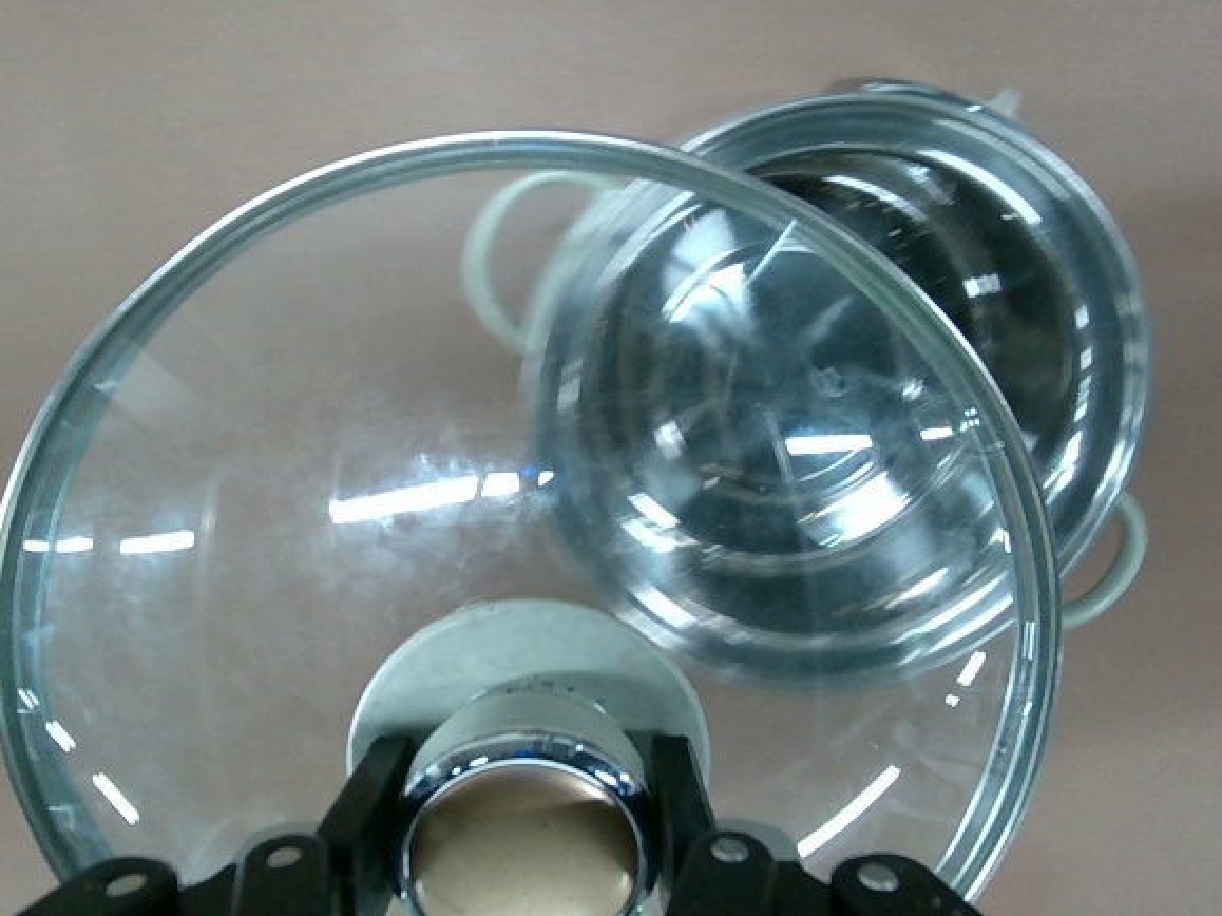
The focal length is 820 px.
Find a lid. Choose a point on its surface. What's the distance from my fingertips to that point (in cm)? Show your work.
Where the fingertips would meet: pixel (529, 778), depth: about 16.4 cm
Lid: pixel (182, 497), depth: about 24.9 cm
Ahead = object depth - fingertip depth = 24.9 - 16.4 = 8.5 cm
Right of the fingertips: about -11.1 cm
Down from the fingertips: about -5.4 cm
Total distance = sqrt(ahead^2 + right^2 + down^2) = sqrt(8.5^2 + (-11.1)^2 + (-5.4)^2) = 15.0 cm
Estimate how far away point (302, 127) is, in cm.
40.3
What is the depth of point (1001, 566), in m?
0.195
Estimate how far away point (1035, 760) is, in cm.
19.9
